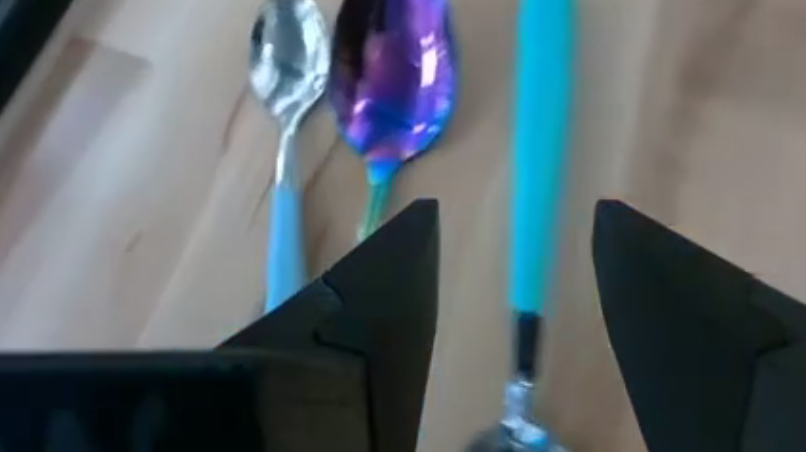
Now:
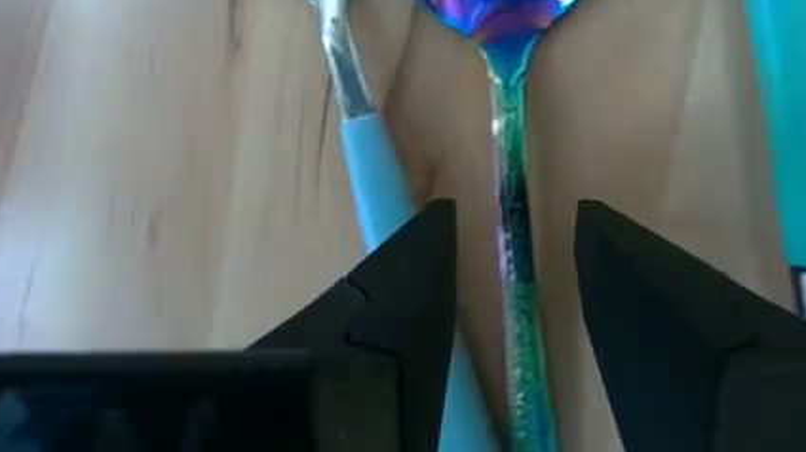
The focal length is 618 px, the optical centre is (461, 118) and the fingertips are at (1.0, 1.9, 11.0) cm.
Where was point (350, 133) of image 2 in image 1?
[278, 202]
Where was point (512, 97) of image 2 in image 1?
[377, 196]
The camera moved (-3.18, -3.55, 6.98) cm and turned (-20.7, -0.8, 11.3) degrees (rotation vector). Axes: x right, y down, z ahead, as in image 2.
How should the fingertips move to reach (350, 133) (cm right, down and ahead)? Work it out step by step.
Match in image 1: (278, 202)
Lens distortion: small
Without the rotation = (278, 202) rotated by (20.7, 0.8, -11.3) degrees = (284, 11)
Shift in y = 11 - 133 = -122 px
Pixels from centre = 11 - 118 = -107 px
Depth = (focal length * move down - pixels from centre * move ahead) / shift = (618 * (-3.55) - (-107) * 6.98) / (-122) = (-2193.9 - (-746.86)) / (-122) = -1447.04 / (-122) = 11.9 cm
Right of the camera = (x - centre x) * depth / focal length = (350 - 461) * 11.9 / 618 = -2.1 cm
Down from the camera = (y - centre y) * depth / focal length = (133 - 118) * 11.9 / 618 = 0.3 cm
From the fingertips = (right, down, depth) - fingertips = (-2.1, 0.3, 11.9) - (1.0, 1.9, 11.0) = (-3.1, -1.6, 0.9) cm
Between the fingers? maybe
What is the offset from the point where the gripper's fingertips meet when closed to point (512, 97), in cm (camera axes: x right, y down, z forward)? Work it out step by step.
Match in image 1: (377, 196)
Lens distortion: small
Without the rotation = (377, 196) rotated by (20.7, 0.8, -11.3) degrees = (379, -14)
Shift in x = 379 - 512 = -133 px
Pixels from centre = 379 - 461 = -82 px
Depth = (focal length * move right - pixels from centre * move ahead) / shift = (618 * (-3.18) - (-82) * 6.98) / (-133) = (-1965.24 - (-572.36)) / (-133) = -1392.88 / (-133) = 10.5 cm
Right of the camera = (x - centre x) * depth / focal length = (512 - 461) * 10.5 / 618 = 0.9 cm
Down from the camera = (y - centre y) * depth / focal length = (97 - 118) * 10.5 / 618 = -0.4 cm
From the fingertips = (right, down, depth) - fingertips = (0.9, -0.4, 10.5) - (1.0, 1.9, 11.0) = (-0.1, -2.3, -0.5) cm
Between the fingers? no
